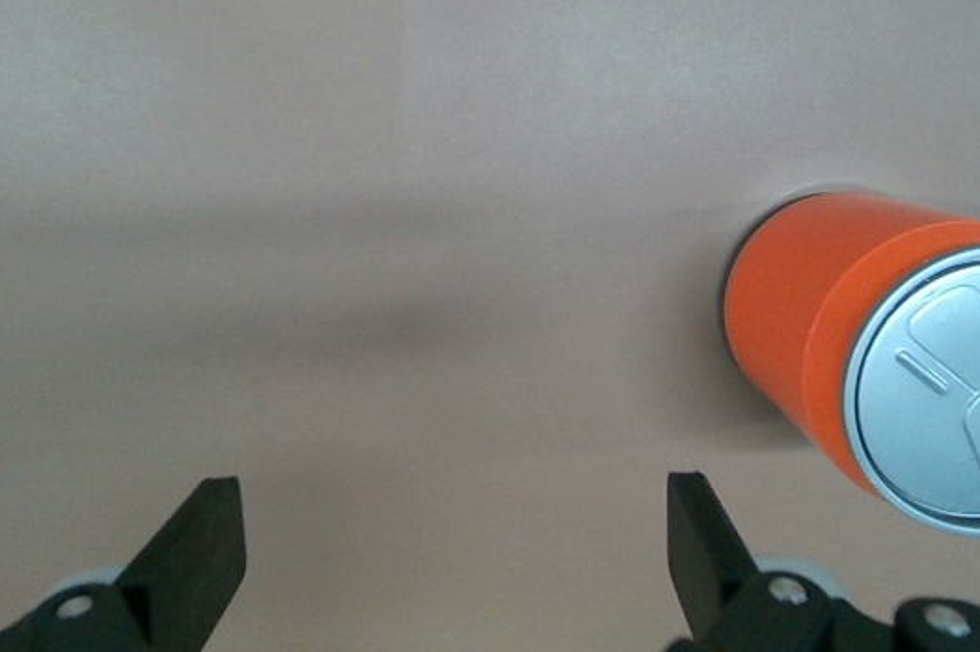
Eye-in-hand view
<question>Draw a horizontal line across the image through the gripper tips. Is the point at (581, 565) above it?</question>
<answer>No.</answer>
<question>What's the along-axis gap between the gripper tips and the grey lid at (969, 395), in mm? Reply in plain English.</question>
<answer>To be level with the grey lid at (969, 395), the gripper must still advance 212 millimeters.</answer>
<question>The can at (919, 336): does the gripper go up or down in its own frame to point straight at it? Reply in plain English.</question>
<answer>To aim directly at the can at (919, 336), the end effector must shift, in its own frame, down.</answer>
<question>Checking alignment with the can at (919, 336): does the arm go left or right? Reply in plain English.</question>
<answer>To reach the can at (919, 336), the hand has to go right.</answer>
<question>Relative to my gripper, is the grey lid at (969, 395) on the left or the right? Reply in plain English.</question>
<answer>The grey lid at (969, 395) is positioned to the gripper's right.</answer>
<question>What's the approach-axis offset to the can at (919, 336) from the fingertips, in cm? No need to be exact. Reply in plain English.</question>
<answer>Ignoring sideways offset, the can at (919, 336) is ahead of the fingertips along the gripper's axis by 21 centimeters.</answer>
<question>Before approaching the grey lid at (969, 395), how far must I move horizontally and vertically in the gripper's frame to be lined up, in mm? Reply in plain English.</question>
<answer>To line the gripper up with the grey lid at (969, 395) in its own frame, it should move 263 millimeters right and 59 millimeters down.</answer>
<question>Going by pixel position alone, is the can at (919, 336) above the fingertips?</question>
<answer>Yes.</answer>
